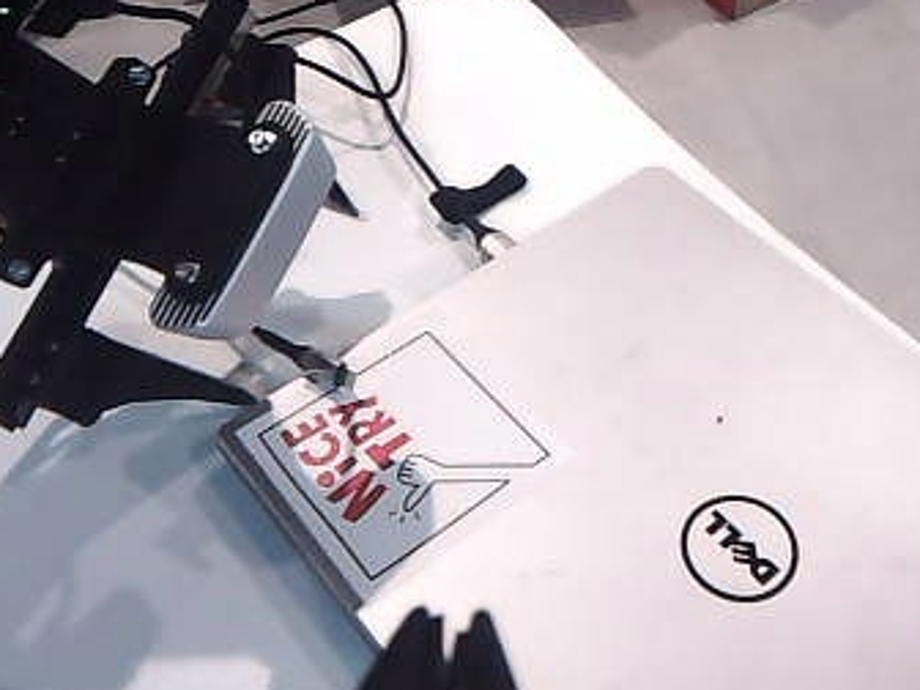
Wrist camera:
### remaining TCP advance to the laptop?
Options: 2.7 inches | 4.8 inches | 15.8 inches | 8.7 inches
8.7 inches

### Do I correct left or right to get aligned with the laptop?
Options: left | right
right

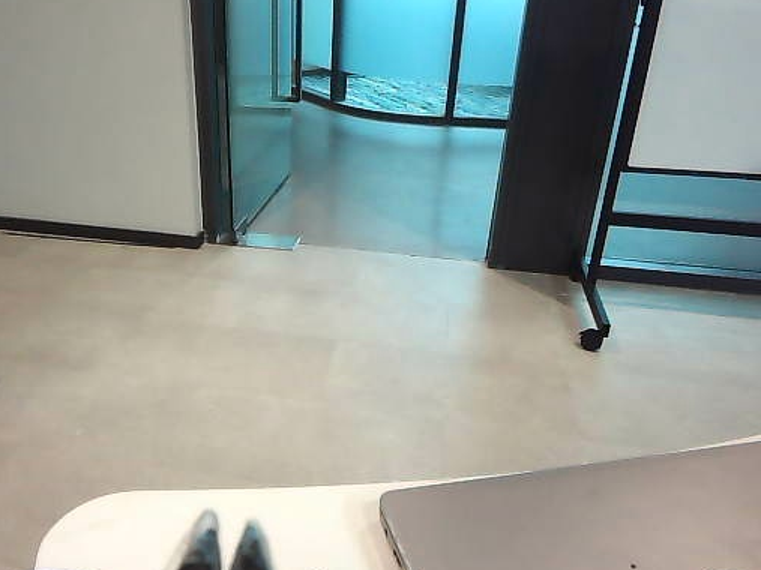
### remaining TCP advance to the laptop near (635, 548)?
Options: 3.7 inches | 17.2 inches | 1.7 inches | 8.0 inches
8.0 inches

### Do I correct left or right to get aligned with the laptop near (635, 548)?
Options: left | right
right

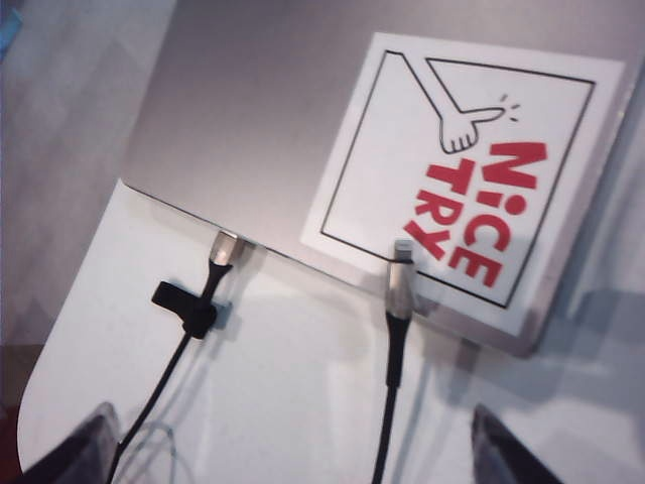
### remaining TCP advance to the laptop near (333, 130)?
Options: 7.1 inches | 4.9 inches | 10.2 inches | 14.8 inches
4.9 inches

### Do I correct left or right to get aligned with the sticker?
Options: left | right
right

